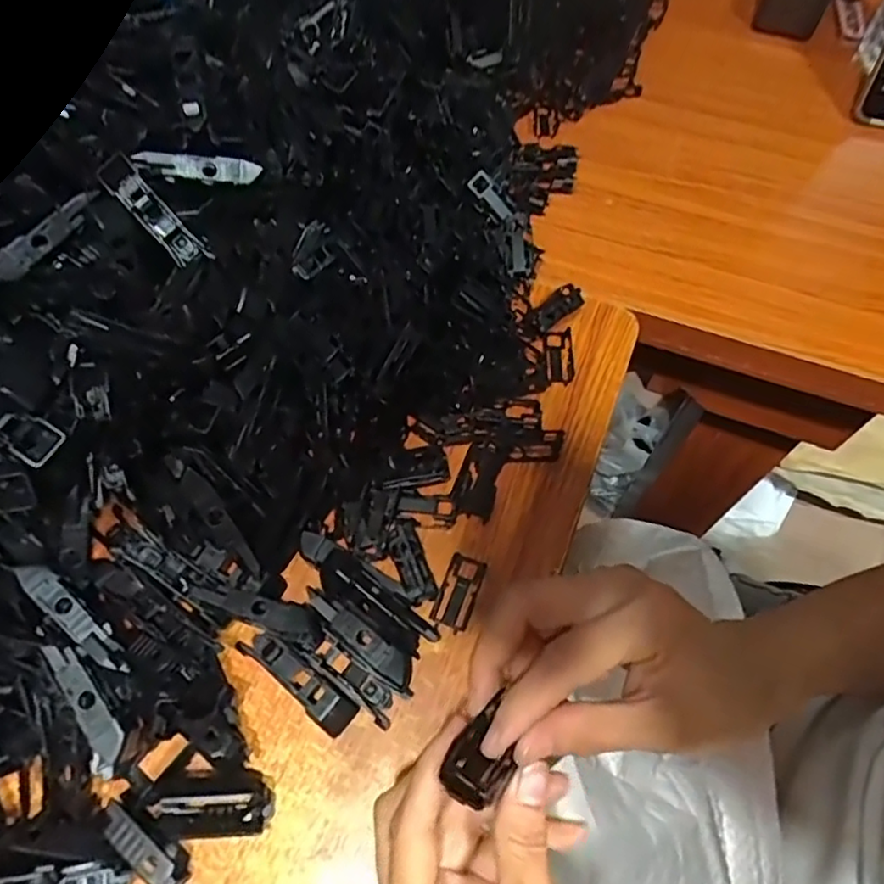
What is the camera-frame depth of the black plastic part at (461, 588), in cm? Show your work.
Opposite edges: (471, 557), (445, 627)
Actual size across the view ~ 3.9 cm
Apparent size = sqrt((471 - 445)**2 + (627 - 557)**2) = 75 px
Focal length ~ 650 px
Depth = focal length * actual size / apparent size = 650 * 3.9 / 75 = 33.8 cm
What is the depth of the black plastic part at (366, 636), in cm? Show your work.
Opposite edges: (308, 598), (411, 680)
Actual size across the view ~ 6.6 cm
Apparent size = sqrt((411 - 308)**2 + (680 - 598)**2) = 132 px
Depth = focal length * actual size / apparent size = 650 * 6.6 / 132 = 32.5 cm
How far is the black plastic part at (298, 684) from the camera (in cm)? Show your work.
Opposite edges: (254, 636), (348, 725)
Actual size across the view ~ 6.4 cm
Apparent size = sqrt((348 - 254)**2 + (725 - 636)**2) = 129 px
Depth = focal length * actual size / apparent size = 650 * 6.4 / 129 = 32.2 cm
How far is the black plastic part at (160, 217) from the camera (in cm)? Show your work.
Opposite edges: (105, 162), (193, 262)
Actual size across the view ~ 7.1 cm
Apparent size = sqrt((193 - 105)**2 + (262 - 162)**2) = 133 px
Depth = focal length * actual size / apparent size = 650 * 7.1 / 133 = 34.7 cm
